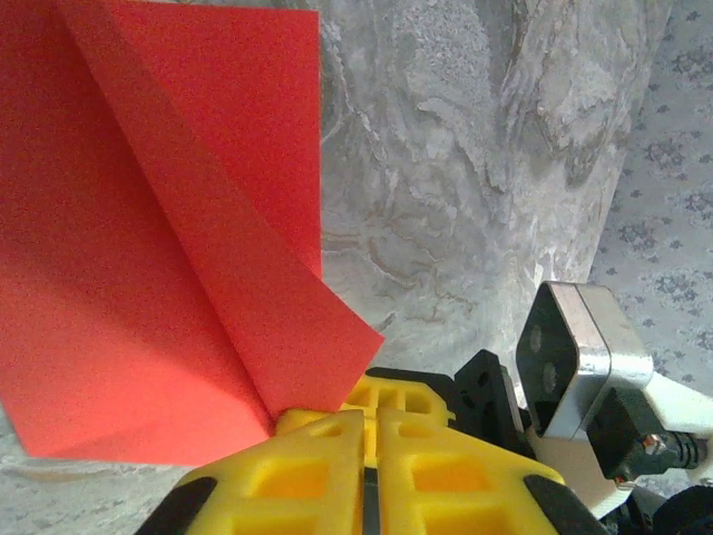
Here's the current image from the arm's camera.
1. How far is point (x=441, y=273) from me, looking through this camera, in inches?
9.8 in
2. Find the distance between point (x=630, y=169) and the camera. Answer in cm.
61.4 cm
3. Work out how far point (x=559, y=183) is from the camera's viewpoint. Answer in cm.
36.9 cm
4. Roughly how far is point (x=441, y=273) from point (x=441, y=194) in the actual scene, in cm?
4.8 cm
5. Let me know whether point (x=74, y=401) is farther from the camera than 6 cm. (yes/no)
Yes
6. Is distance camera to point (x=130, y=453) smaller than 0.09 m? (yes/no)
No
